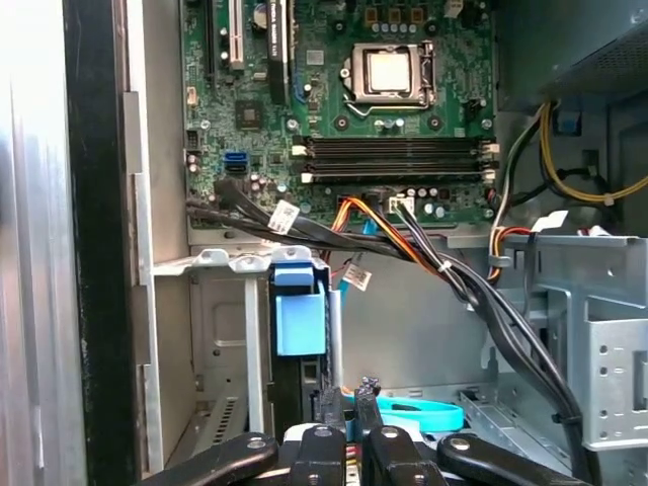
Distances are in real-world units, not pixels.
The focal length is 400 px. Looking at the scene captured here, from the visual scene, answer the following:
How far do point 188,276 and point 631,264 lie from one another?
0.29m

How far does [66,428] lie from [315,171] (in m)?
0.29

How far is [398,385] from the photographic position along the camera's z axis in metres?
0.34

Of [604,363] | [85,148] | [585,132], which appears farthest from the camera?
[585,132]

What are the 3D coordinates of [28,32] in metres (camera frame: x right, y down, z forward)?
(-0.228, -0.165, 0.305)

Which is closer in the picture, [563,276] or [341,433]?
[341,433]

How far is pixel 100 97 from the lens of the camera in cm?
14.8

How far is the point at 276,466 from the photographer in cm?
10.2

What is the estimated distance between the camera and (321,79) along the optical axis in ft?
1.02

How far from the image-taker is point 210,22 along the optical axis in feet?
0.97

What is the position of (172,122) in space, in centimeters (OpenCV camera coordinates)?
(-10.4, -8.6, 27.4)

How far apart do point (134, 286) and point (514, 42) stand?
0.32 m

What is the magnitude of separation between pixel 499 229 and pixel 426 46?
15.5 centimetres

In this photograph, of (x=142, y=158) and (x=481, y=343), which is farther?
(x=481, y=343)

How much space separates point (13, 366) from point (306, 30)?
350 millimetres

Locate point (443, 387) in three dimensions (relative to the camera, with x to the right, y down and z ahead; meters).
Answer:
(0.104, 0.122, 0.347)

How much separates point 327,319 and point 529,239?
0.538ft

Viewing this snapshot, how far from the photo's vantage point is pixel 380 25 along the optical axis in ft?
1.03

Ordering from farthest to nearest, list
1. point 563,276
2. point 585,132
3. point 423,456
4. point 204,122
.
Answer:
point 585,132 > point 204,122 > point 563,276 > point 423,456

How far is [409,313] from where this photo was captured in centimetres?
34.3

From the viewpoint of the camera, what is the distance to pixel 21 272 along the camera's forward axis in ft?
1.02

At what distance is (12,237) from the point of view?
310mm

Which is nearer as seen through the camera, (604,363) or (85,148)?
(85,148)
